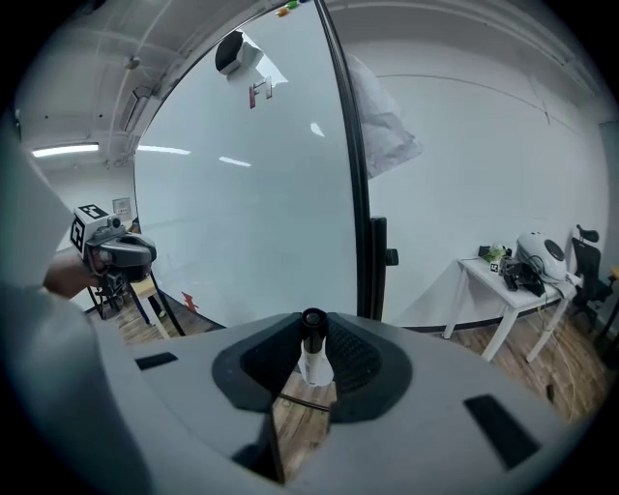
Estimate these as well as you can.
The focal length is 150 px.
<question>what is distance of the spot at pixel (325, 258) to the camera
(in cm) Answer in a sentence.</question>
<answer>It's roughly 23.0 cm from the lens.</answer>
<question>i need the depth for the spot at pixel (358, 268)
(in cm) Answer in a sentence.</question>
<answer>The depth is 21.1 cm.</answer>
<question>The spot at pixel (293, 241) closer than the spot at pixel (249, 291)? Yes or no?</question>
<answer>Yes</answer>
<question>Estimate the distance between the camera and the spot at pixel (360, 199). (in cm) Tell me briefly.</question>
<answer>Roughly 18.5 cm.</answer>
<question>Measure how far the spot at pixel (256, 222) and the spot at pixel (360, 199) are from each other. (in cm) Tell me briefly.</question>
<answer>Approximately 17.9 cm.</answer>
<question>Say which is nearer to the lens: the spot at pixel (256, 222) or the spot at pixel (338, 224). Answer in a sentence.</question>
<answer>That's the spot at pixel (338, 224).</answer>
